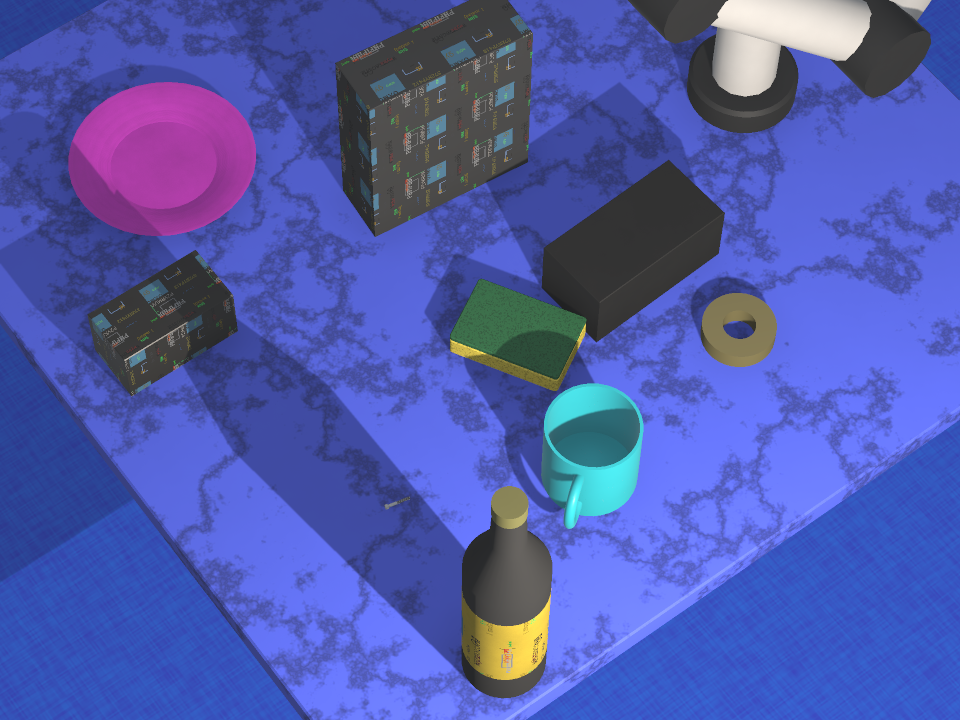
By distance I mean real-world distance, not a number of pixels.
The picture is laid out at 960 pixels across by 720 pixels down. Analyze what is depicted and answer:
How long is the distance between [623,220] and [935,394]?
339 millimetres

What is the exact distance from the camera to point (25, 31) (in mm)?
3765

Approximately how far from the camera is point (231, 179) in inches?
105.69

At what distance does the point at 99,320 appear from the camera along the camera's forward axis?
99.81 inches

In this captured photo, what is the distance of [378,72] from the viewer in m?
2.506

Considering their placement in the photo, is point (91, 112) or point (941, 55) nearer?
point (91, 112)

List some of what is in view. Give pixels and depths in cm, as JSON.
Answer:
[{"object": "mug", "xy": [591, 450], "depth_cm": 254.0}]

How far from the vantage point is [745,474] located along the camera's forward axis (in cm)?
253.3

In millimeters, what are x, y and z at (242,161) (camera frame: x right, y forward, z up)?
(-235, 2694, 197)

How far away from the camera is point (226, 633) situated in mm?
3299

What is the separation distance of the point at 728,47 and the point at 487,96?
0.258 meters

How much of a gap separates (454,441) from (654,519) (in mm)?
202

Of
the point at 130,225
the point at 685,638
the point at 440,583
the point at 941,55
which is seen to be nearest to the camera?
the point at 440,583

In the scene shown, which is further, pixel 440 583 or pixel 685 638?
pixel 685 638

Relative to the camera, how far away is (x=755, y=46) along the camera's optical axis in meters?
2.644

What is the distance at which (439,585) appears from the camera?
8.110ft

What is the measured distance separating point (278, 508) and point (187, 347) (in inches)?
7.23

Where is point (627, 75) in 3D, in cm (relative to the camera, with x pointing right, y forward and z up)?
(15.0, 276.9, 29.0)
